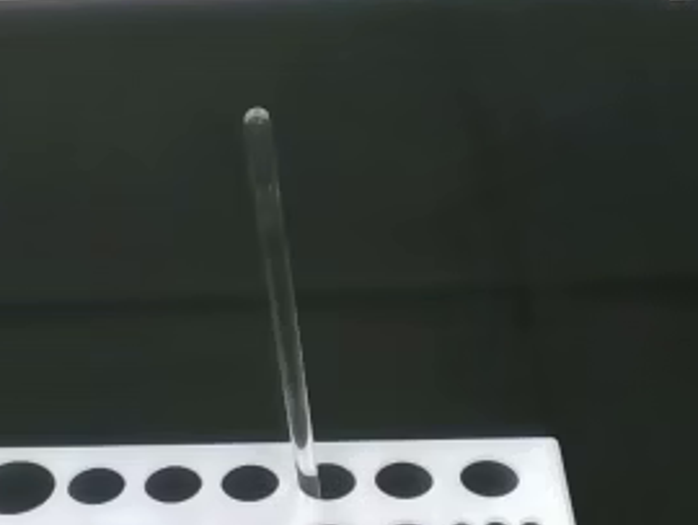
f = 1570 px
- Which of pixel (544, 16) or pixel (577, 402) is the shorter distance from the camera?
- Pixel (577, 402).
- At what distance from the camera does pixel (239, 469) appear? Report lengths in cm.
- Approximately 58.4 cm.
- Please determine how far apart pixel (577, 402) and pixel (239, 469) are. Report lengths in cm.
- Approximately 22.0 cm.
- Pixel (539, 11) and pixel (634, 378): which one is nearer to the camera?
- Pixel (634, 378).
